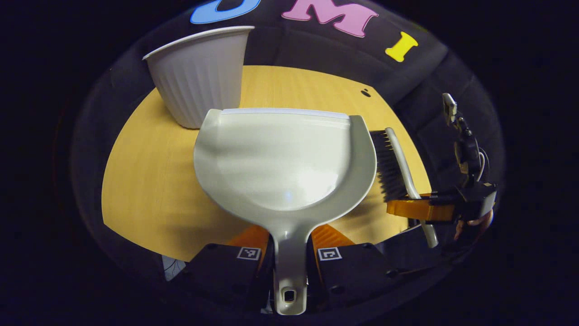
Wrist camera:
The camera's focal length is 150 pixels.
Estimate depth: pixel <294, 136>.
about 6.1 inches
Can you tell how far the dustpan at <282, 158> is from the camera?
about 6.0 inches
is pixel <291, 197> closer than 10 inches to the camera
yes
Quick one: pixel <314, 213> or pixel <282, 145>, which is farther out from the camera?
pixel <282, 145>
